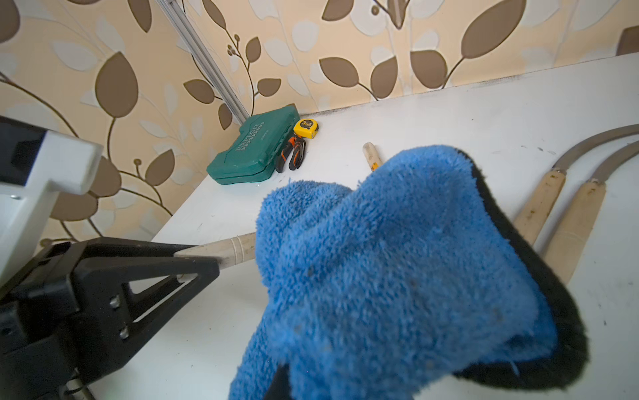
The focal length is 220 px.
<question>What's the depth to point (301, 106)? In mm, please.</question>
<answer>around 724 millimetres</answer>
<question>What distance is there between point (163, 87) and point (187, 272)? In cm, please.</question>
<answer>around 69 centimetres</answer>
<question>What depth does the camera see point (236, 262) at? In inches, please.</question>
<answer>around 8 inches</answer>
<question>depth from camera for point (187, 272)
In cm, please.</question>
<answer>around 17 centimetres</answer>
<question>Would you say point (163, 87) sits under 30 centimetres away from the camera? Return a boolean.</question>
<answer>false</answer>
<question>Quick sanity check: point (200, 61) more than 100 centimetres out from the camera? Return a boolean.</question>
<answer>false</answer>
